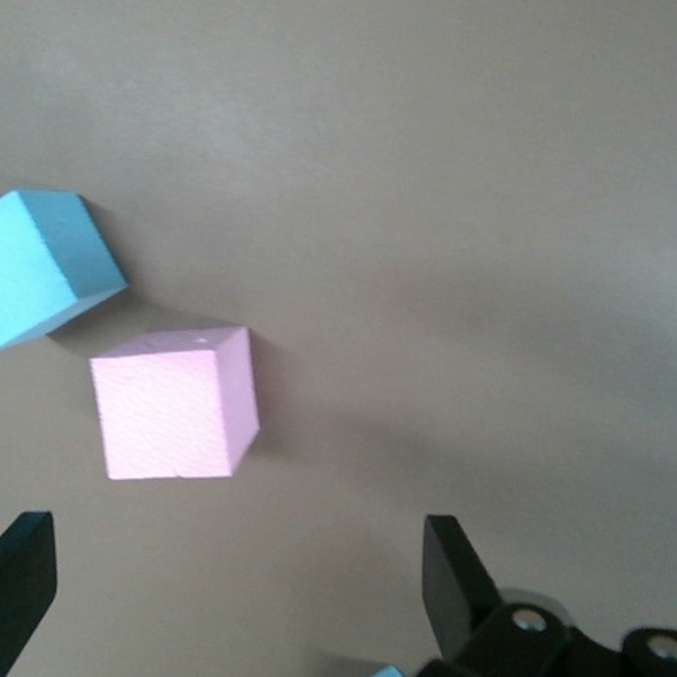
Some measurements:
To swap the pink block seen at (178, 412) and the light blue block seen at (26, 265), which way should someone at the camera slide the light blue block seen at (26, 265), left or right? right
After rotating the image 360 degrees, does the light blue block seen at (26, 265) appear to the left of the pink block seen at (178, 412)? yes
